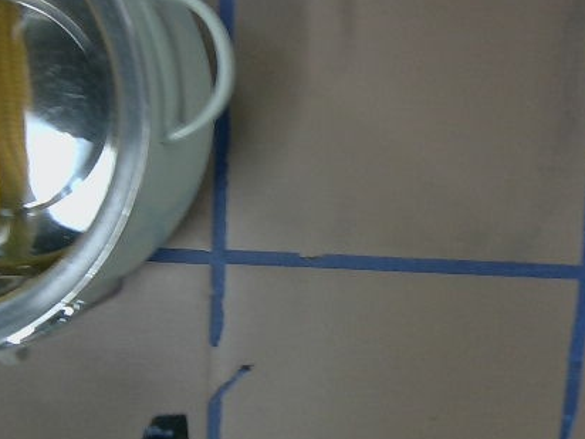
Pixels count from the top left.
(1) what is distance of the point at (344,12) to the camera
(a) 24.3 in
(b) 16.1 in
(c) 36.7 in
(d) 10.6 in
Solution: b
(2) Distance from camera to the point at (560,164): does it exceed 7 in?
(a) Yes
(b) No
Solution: a
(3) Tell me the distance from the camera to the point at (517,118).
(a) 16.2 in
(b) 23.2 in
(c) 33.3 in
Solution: a
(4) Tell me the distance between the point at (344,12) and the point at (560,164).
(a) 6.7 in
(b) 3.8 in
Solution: a
